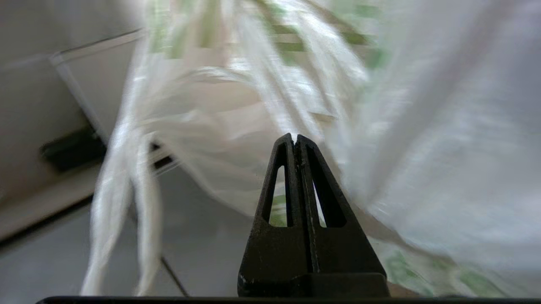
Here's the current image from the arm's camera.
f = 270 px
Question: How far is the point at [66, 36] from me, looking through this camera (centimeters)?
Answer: That's 100.2 cm.

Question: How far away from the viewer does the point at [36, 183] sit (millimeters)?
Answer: Roughly 996 mm from the viewpoint.

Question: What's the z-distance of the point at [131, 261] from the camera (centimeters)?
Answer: About 74.7 cm.

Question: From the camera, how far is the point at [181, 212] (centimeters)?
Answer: About 81.0 cm.

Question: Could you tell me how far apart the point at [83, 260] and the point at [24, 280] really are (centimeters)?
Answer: Straight line: 11.7 cm.

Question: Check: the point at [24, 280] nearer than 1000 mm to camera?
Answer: Yes

